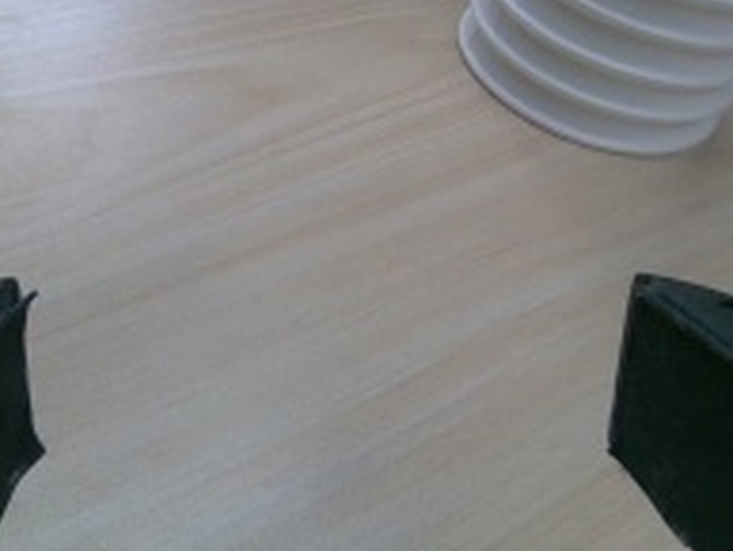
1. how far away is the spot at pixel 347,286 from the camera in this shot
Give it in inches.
7.9 inches.
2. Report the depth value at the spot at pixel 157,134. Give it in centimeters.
21.9 centimeters.
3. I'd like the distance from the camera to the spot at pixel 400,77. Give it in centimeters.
26.4 centimeters.
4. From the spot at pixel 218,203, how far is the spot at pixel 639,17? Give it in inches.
4.9 inches.
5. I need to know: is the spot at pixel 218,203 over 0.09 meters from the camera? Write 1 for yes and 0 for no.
1
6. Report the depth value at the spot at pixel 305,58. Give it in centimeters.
25.8 centimeters.
